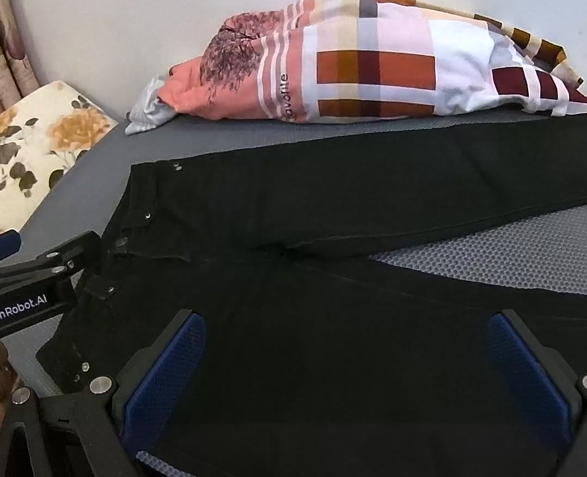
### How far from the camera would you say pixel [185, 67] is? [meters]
0.607

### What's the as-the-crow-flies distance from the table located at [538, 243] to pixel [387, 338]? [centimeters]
18.9

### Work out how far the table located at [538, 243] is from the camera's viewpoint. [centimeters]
27.0

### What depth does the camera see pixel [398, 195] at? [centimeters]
34.8

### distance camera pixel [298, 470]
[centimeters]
19.4

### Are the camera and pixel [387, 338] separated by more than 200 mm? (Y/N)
Y

